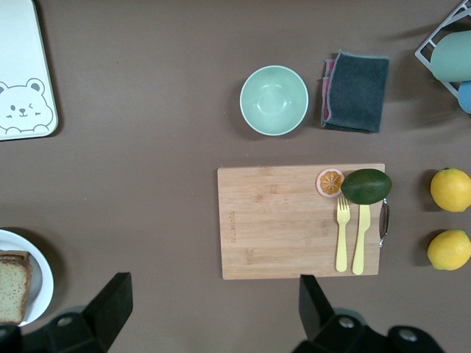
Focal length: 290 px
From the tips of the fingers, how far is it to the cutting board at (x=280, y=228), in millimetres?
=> 432
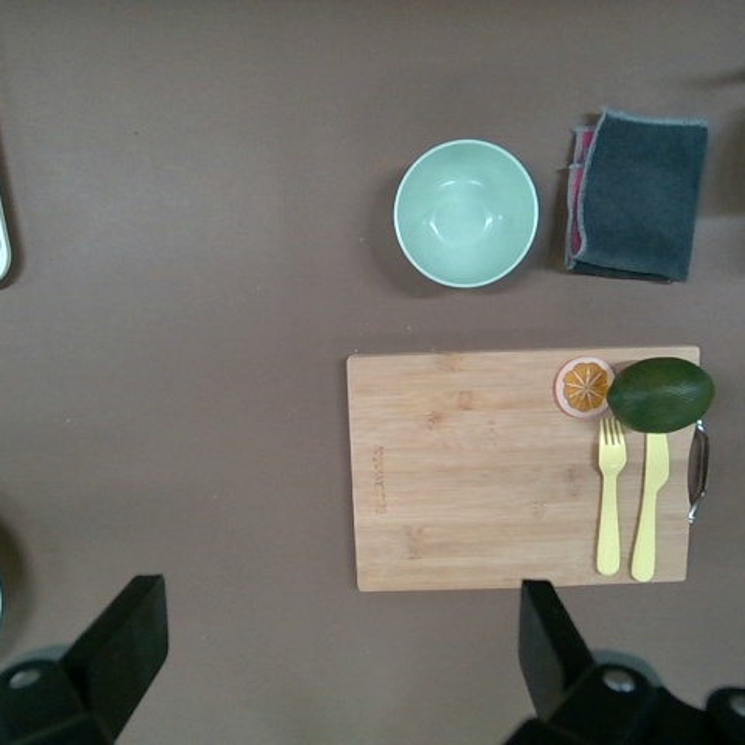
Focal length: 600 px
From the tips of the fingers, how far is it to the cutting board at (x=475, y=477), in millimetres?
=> 430
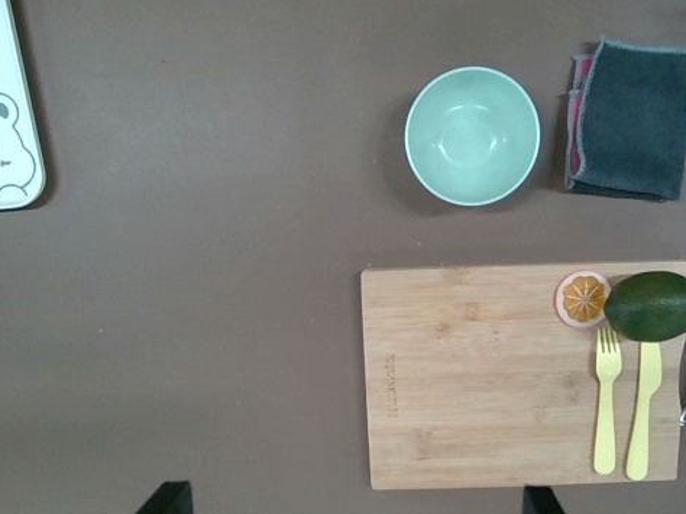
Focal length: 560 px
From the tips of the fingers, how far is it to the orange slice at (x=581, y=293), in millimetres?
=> 441
